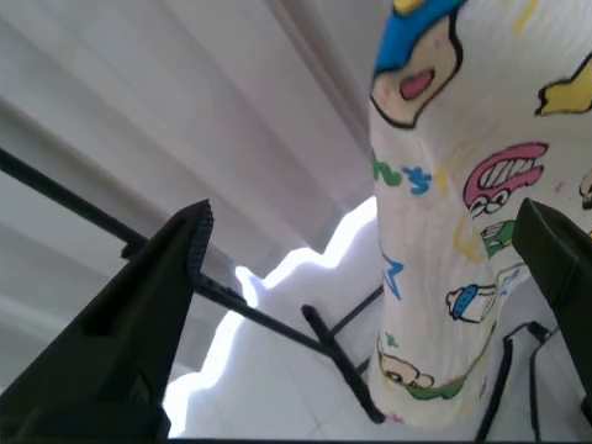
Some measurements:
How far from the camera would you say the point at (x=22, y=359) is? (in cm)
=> Close to 113 cm.
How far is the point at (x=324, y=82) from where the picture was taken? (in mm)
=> Approximately 1032 mm.
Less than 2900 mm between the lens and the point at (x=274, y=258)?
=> Yes.
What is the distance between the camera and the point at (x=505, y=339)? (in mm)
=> The depth is 943 mm.
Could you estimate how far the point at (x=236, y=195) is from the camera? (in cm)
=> About 115 cm.
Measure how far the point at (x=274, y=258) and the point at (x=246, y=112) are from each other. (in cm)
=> roughly 53 cm
